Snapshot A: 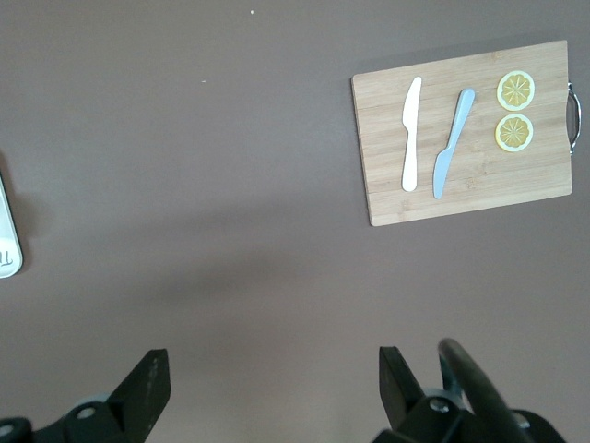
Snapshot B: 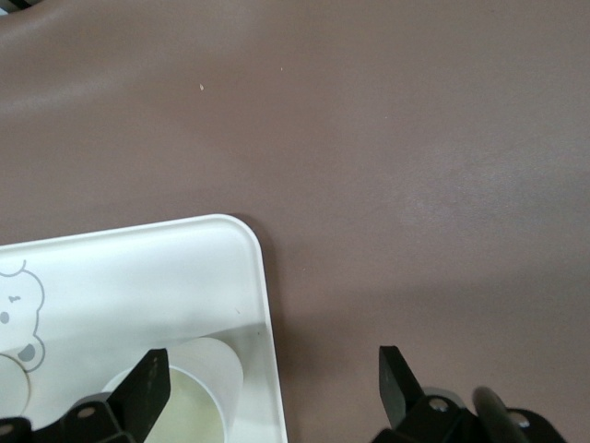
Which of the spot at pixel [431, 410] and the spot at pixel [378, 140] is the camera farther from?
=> The spot at pixel [378, 140] is further.
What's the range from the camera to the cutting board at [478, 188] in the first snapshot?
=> The cutting board at [478, 188] in the first snapshot sits about 57.0cm away.
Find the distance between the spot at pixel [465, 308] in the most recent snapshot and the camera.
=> 25.7cm from the camera.
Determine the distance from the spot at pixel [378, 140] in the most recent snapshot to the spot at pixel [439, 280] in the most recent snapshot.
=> I'd say 11.2cm.
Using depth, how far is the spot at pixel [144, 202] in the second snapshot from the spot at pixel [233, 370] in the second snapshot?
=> Just about 14.4cm.
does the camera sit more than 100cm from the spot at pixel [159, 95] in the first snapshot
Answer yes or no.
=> No
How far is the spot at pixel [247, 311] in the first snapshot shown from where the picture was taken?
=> I'd estimate 61.2cm.
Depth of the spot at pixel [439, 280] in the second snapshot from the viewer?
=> Roughly 25.9cm.
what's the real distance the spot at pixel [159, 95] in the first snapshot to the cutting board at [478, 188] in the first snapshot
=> It comes to 52.6cm.
